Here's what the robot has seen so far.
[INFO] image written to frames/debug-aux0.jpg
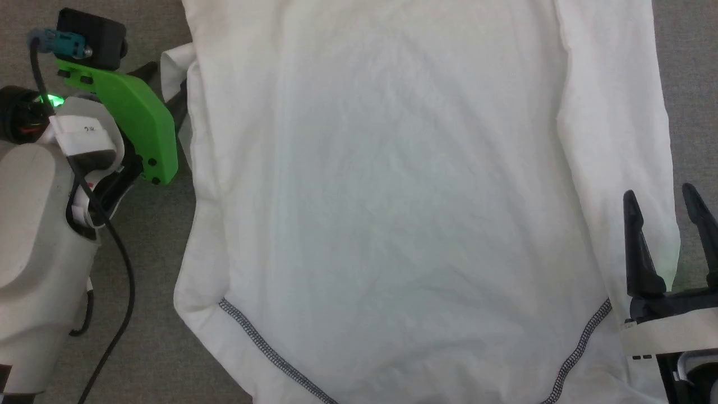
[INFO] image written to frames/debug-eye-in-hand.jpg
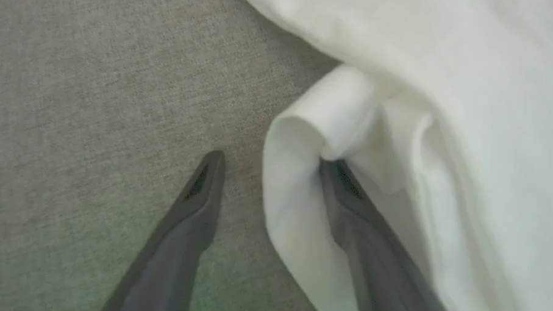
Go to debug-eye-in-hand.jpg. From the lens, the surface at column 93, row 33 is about four inches away.
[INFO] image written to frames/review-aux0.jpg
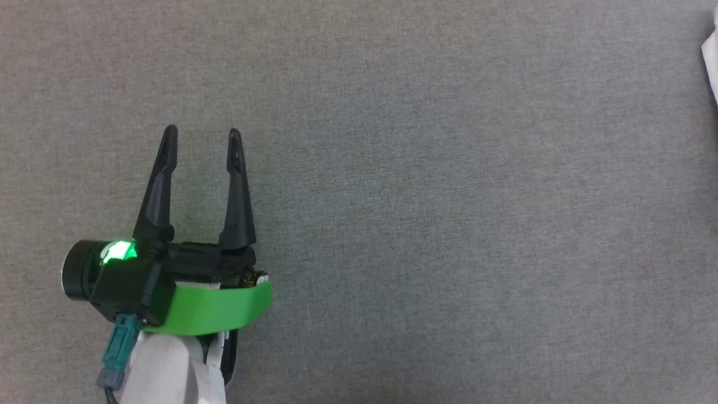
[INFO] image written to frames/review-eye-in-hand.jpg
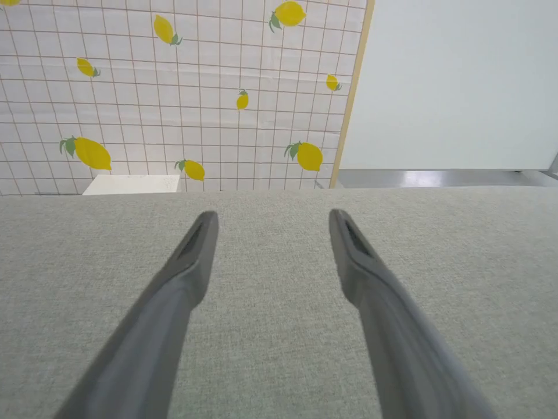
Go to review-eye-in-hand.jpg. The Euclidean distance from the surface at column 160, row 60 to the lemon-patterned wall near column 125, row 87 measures four inches.
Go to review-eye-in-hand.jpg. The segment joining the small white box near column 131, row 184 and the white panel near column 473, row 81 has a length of forty-seven inches.
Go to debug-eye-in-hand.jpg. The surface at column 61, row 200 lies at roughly four inches from the camera.
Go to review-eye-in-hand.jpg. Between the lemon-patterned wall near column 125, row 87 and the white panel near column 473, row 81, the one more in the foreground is the lemon-patterned wall.
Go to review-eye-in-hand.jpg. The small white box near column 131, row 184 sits twenty-nine inches from the camera.
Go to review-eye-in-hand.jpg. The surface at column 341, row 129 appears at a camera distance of thirty-three inches.
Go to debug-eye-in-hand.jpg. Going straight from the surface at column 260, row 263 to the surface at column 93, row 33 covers four inches.
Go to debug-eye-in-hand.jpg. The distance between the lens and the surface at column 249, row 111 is four inches.
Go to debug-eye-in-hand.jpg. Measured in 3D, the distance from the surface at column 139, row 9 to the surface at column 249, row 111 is two inches.
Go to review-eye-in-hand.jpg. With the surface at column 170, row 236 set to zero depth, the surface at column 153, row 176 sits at twenty-two inches.
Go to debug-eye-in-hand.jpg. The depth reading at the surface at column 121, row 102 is four inches.
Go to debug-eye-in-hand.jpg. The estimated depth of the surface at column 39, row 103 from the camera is four inches.
